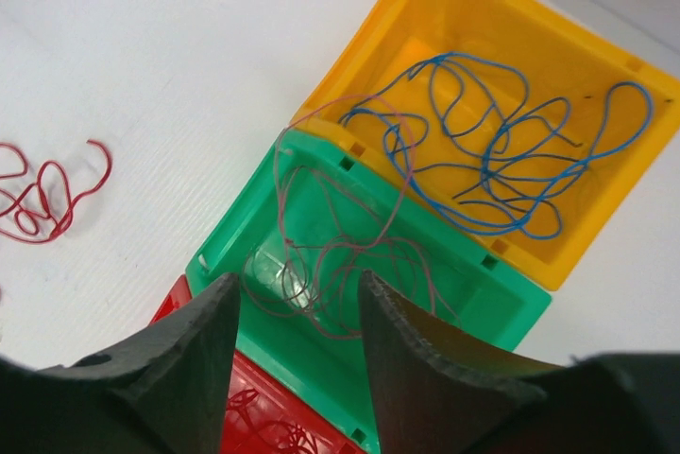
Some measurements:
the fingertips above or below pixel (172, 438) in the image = above
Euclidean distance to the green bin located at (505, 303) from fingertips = 133 millimetres
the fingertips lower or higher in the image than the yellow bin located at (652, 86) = lower
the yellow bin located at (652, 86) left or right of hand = right
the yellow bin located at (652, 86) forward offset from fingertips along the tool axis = 99 millimetres
